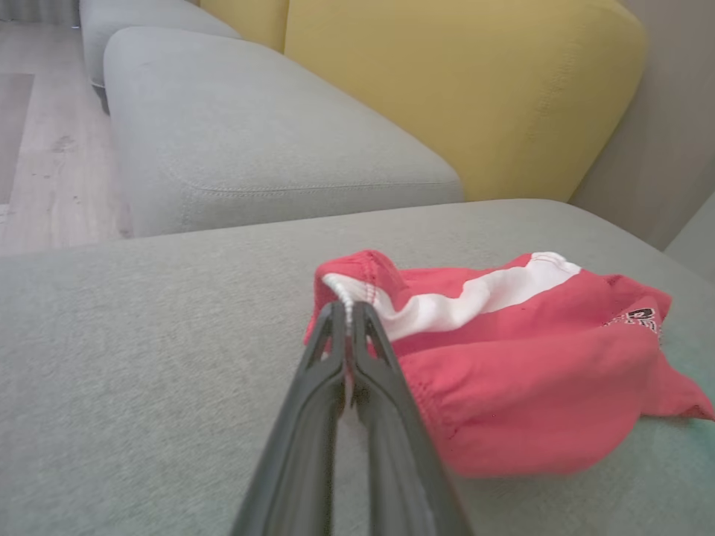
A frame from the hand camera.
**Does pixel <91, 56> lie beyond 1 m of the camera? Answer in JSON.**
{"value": true}

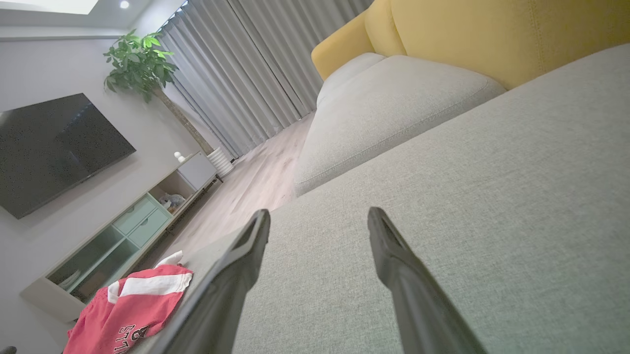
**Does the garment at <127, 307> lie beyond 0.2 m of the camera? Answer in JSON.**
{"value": true}

